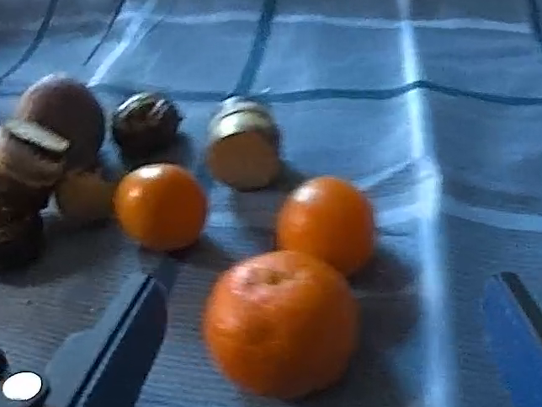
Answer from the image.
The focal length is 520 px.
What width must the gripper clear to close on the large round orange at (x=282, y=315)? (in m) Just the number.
0.046
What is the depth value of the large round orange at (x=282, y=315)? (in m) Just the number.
0.137
